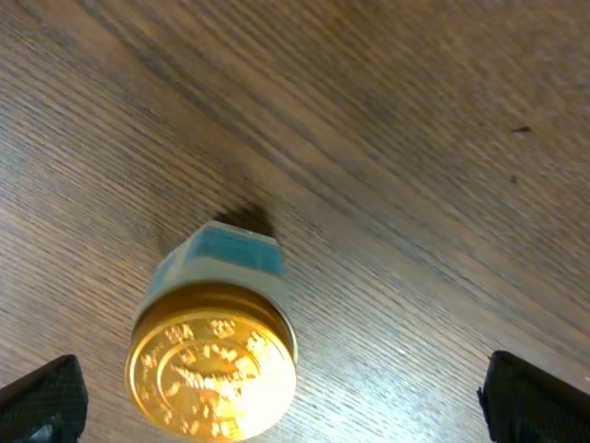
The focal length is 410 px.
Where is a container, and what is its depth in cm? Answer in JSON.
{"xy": [212, 357], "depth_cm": 9.0}
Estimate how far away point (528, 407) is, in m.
0.078
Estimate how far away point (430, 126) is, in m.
0.130
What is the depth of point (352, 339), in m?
0.154
